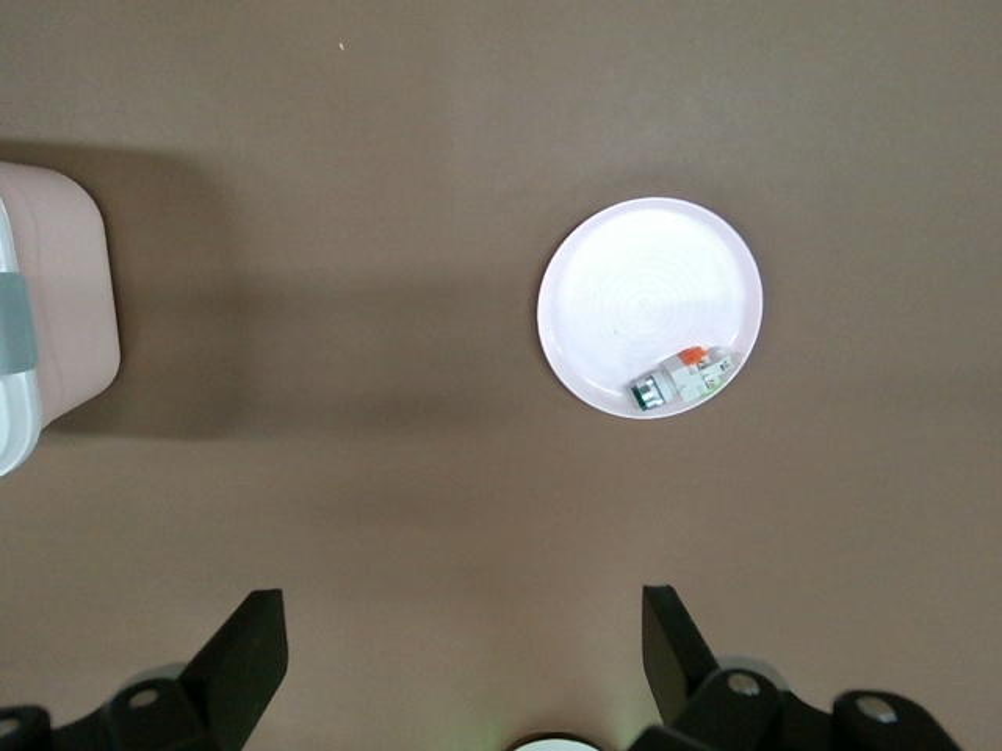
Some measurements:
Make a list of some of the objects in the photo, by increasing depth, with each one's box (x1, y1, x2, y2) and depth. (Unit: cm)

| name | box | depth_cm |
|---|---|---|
| pink plastic container | [0, 163, 121, 476] | 44.6 |
| white plate | [537, 197, 762, 419] | 50.8 |

